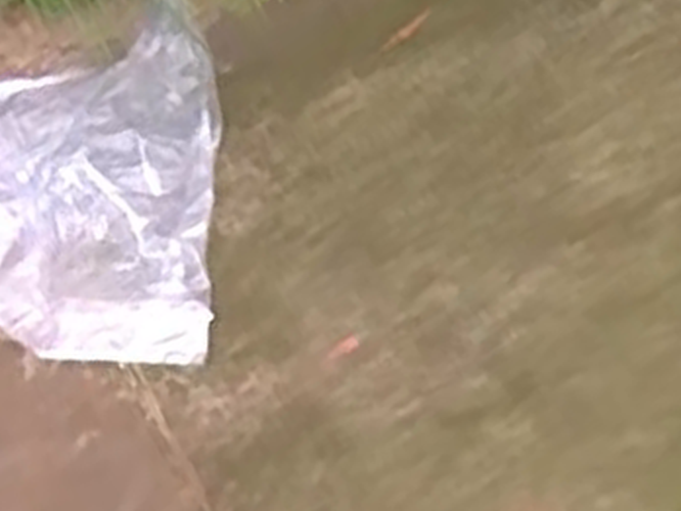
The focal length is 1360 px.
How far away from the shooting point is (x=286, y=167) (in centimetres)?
149.3

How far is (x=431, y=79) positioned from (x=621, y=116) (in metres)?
0.224

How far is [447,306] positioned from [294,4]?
16.99 inches

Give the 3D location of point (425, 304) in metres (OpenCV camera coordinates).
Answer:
(0.089, 0.051, 1.430)

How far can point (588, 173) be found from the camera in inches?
60.17

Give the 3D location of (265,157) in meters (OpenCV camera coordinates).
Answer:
(-0.083, -0.108, 1.492)

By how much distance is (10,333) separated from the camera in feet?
4.412

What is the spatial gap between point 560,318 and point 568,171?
190 mm

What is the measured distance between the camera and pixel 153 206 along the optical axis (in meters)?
1.442

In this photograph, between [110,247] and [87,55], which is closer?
[110,247]

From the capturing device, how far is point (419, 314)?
142.0 cm

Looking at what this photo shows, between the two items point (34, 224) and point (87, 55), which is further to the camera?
point (87, 55)

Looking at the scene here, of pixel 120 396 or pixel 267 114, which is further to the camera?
pixel 267 114

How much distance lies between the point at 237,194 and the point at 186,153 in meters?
0.072

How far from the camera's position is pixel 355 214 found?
4.840ft

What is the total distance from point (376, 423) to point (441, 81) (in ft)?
1.440

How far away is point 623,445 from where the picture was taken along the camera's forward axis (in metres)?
1.359

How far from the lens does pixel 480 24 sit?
1619mm

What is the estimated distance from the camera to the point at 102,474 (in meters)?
1.286

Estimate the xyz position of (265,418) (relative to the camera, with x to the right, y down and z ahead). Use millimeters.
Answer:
(-74, 160, 1346)

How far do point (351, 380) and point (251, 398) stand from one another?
102 mm
